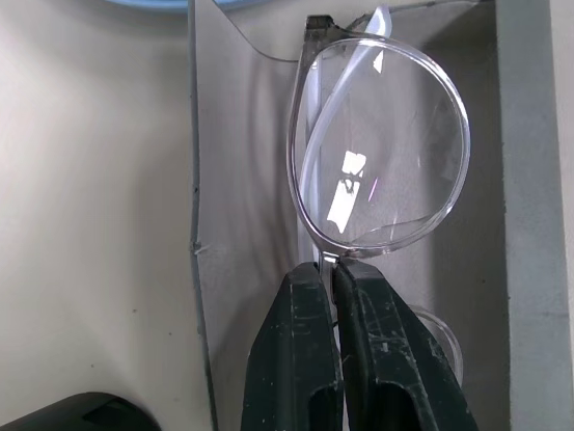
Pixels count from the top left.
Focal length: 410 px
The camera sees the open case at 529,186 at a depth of 4.0 inches.
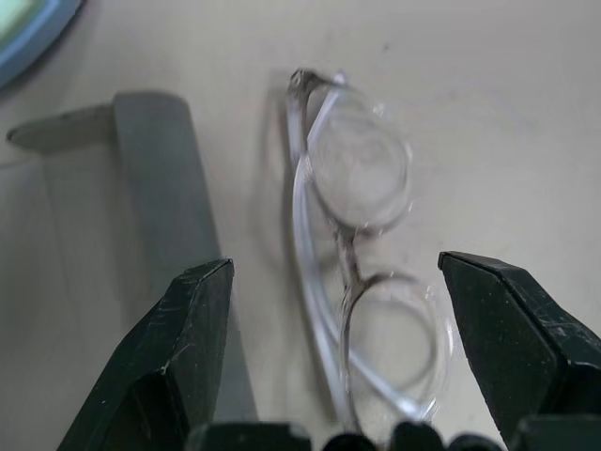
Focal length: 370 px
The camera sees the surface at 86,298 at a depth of 4.8 inches.
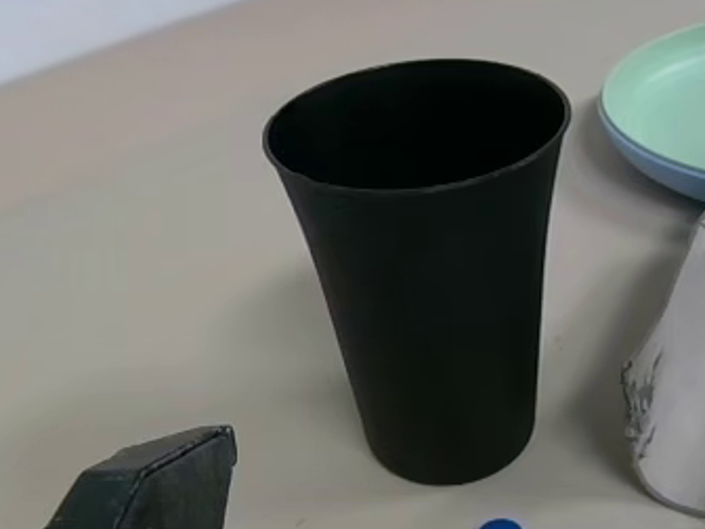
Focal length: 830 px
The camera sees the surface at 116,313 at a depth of 13.8 inches.
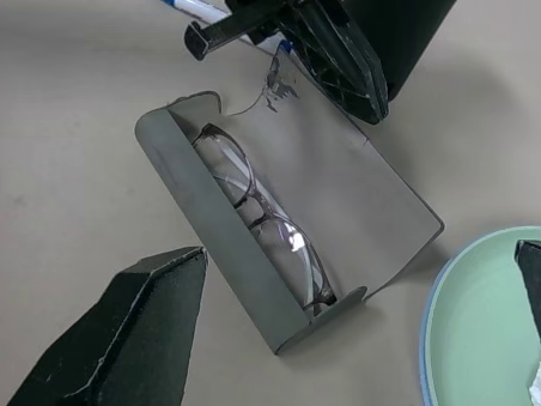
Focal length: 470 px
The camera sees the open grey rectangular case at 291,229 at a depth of 10.0 inches.
